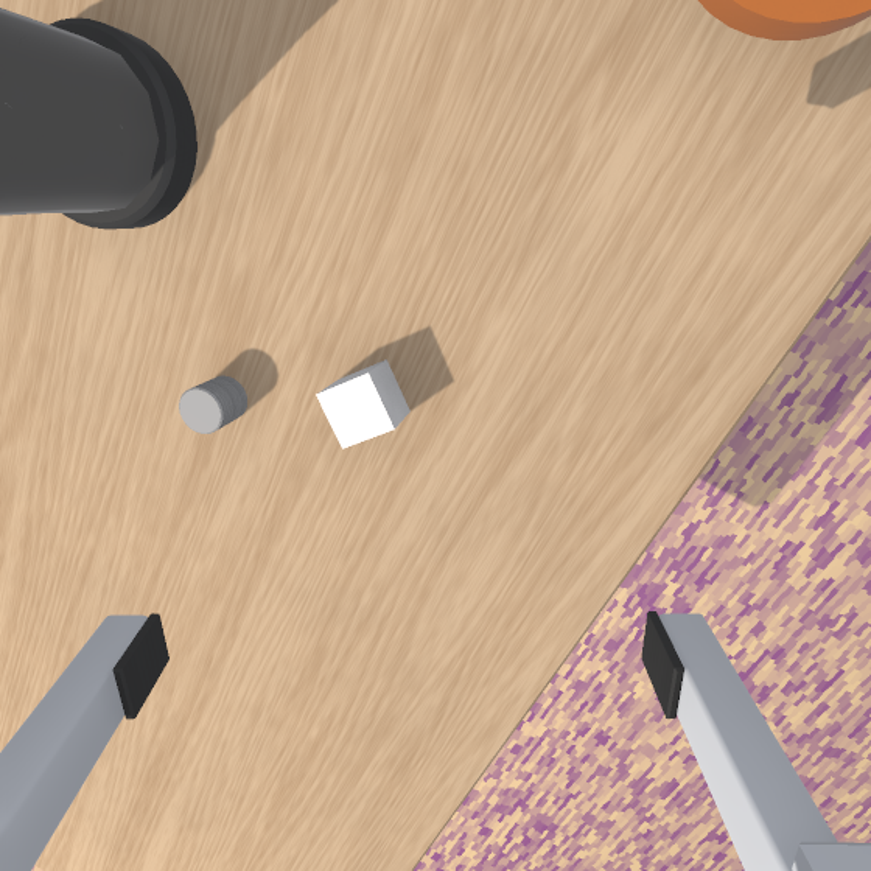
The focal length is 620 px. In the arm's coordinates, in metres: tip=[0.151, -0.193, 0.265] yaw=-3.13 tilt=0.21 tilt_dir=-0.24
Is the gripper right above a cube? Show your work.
Cube: at (364, 405)
Spot straight below the gripper: (503, 397)
Gap right in the picture: about -0.063 m
Gap up in the picture: about 0.002 m
Picture right, in the arm's axes = (cos(yaw), sin(yaw)) = (cos(-3.13), sin(-3.13)) = (-1.000, -0.012)
Picture up, in the arm's axes = (-sin(yaw), cos(yaw)) = (0.012, -1.000)
Move = gap right * picture right + gap up * picture up = -0.063 * (-1.000, -0.012) + 0.002 * (0.012, -1.000) = (0.063, -0.001) m
Goal = tip + move = (0.151, -0.193) + (0.063, -0.001) = (0.214, -0.194) m
Distance to move = sqrt(0.063^2 + (-0.001)^2) = 0.063 m
Lined up (within 0.02 m)? 0.063 >= 0.02, so no
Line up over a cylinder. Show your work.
Cylinder: at (213, 405)
Spot straight below the gripper: (503, 397)
Gap right in the picture: about -0.145 m
Gap up in the picture: about -0.003 m
Picture right, in the arm's axes = (cos(yaw), sin(yaw)) = (cos(-3.13), sin(-3.13)) = (-1.000, -0.012)
Picture up, in the arm's axes = (-sin(yaw), cos(yaw)) = (0.012, -1.000)
Move = gap right * picture right + gap up * picture up = -0.145 * (-1.000, -0.012) + (-0.003) * (0.012, -1.000) = (0.145, 0.005) m
Goal = tip + move = (0.151, -0.193) + (0.145, 0.005) = (0.296, -0.188) m
Distance to move = sqrt(0.145^2 + 0.005^2) = 0.145 m
Lined up before the move (within 0.02 m)? 0.145 >= 0.02, so no
